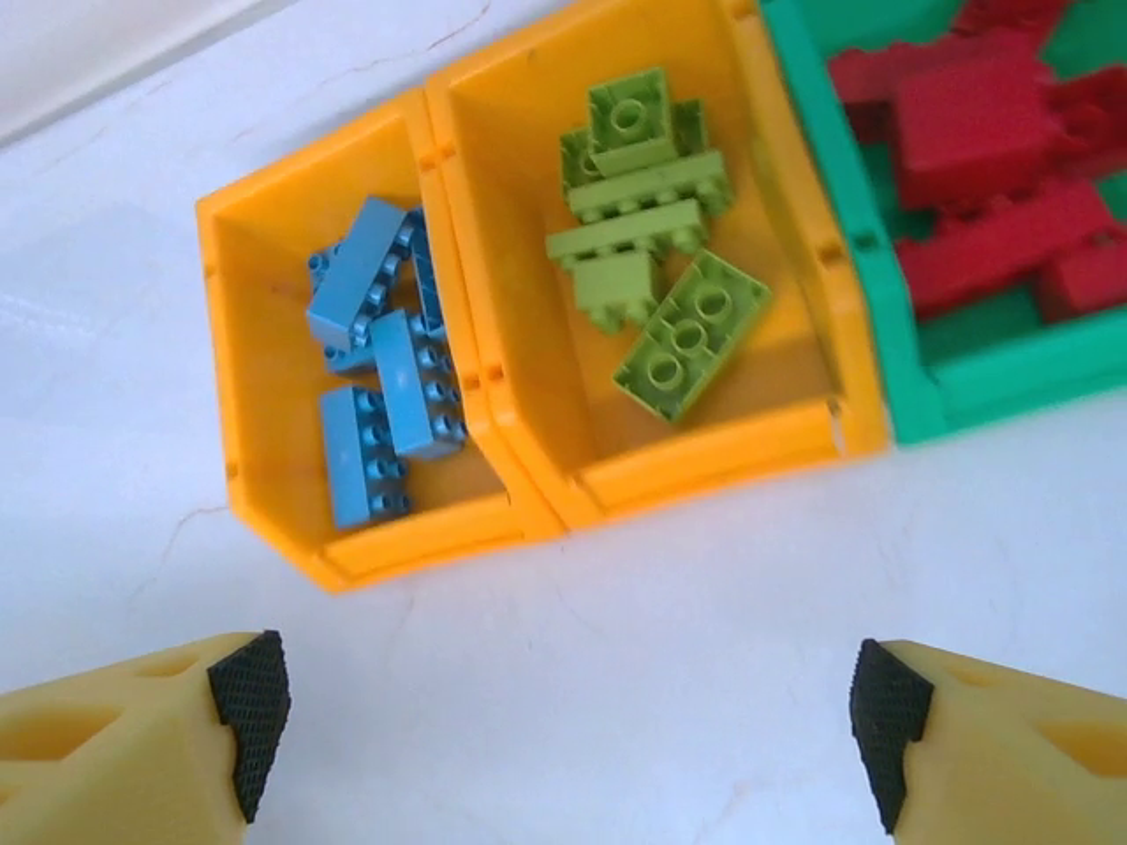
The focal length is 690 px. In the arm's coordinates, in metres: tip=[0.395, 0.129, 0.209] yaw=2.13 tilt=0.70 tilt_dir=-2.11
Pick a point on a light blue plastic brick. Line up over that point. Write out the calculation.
Light blue plastic brick: at (365, 470)
Where the gripper would land: (744, 576)
Gap right in the picture ~ -0.159 m
Gap up in the picture ~ 0.044 m
Picture right, in the arm's axes = (cos(yaw), sin(yaw)) = (cos(2.13), sin(2.13)) = (-0.531, 0.848)
Picture up, in the arm's axes = (-sin(yaw), cos(yaw)) = (-0.848, -0.531)
Move = gap right * picture right + gap up * picture up = -0.159 * (-0.531, 0.848) + 0.044 * (-0.848, -0.531) = (0.047, -0.158) m
Goal = tip + move = (0.395, 0.129) + (0.047, -0.158) = (0.442, -0.029) m
Length of the move = sqrt(0.047**2 + (-0.158)**2) = 0.165 m
Lined up before the move (within 0.02 m)? 0.165 >= 0.02, so no
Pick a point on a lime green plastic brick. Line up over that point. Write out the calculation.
Lime green plastic brick: at (714, 303)
Where the gripper would land: (744, 576)
Gap right in the picture ~ -0.006 m
Gap up in the picture ~ 0.106 m
Picture right, in the arm's axes = (cos(yaw), sin(yaw)) = (cos(2.13), sin(2.13)) = (-0.531, 0.848)
Picture up, in the arm's axes = (-sin(yaw), cos(yaw)) = (-0.848, -0.531)
Move = gap right * picture right + gap up * picture up = -0.006 * (-0.531, 0.848) + 0.106 * (-0.848, -0.531) = (-0.087, -0.061) m
Goal = tip + move = (0.395, 0.129) + (-0.087, -0.061) = (0.308, 0.068) m
Length of the move = sqrt((-0.087)**2 + (-0.061)**2) = 0.106 m
Lined up before the move (within 0.02 m)? 0.106 >= 0.02, so no
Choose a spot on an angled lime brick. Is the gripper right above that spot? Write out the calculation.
Angled lime brick: at (659, 229)
Where the gripper would land: (744, 576)
Gap right in the picture ~ -0.024 m
Gap up in the picture ~ 0.134 m
Picture right, in the arm's axes = (cos(yaw), sin(yaw)) = (cos(2.13), sin(2.13)) = (-0.531, 0.848)
Picture up, in the arm's axes = (-sin(yaw), cos(yaw)) = (-0.848, -0.531)
Move = gap right * picture right + gap up * picture up = -0.024 * (-0.531, 0.848) + 0.134 * (-0.848, -0.531) = (-0.101, -0.092) m
Goal = tip + move = (0.395, 0.129) + (-0.101, -0.092) = (0.294, 0.037) m
Length of the move = sqrt((-0.101)**2 + (-0.092)**2) = 0.137 m
Lined up (within 0.02 m)? 0.137 >= 0.02, so no
